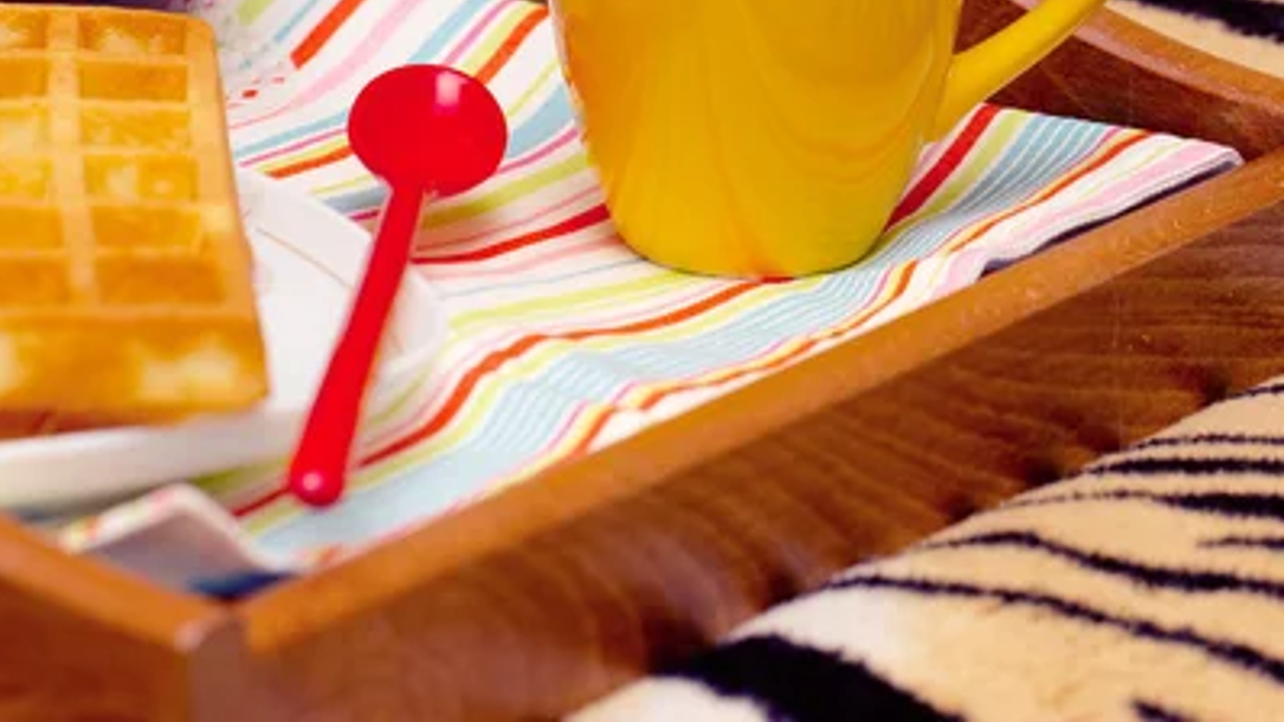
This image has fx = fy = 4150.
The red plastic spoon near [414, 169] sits 76.6 centimetres from the camera.
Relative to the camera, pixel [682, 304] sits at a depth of 74.2 centimetres.
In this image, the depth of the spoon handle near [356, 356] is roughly 67.1 centimetres.
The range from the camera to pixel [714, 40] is 72.7 centimetres.
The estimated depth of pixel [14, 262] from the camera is 67.0 centimetres.
